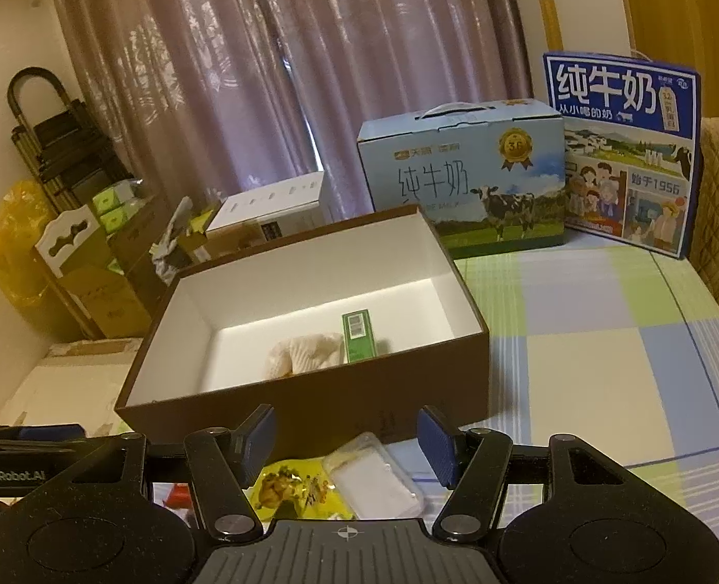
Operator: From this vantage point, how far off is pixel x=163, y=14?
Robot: 111.7 centimetres
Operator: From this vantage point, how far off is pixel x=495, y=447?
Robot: 8.4 centimetres
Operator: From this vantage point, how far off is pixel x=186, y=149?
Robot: 150.8 centimetres
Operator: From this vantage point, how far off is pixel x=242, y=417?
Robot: 30.5 centimetres
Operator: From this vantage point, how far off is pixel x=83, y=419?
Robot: 88.0 centimetres
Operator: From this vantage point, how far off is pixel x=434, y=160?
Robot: 46.7 centimetres
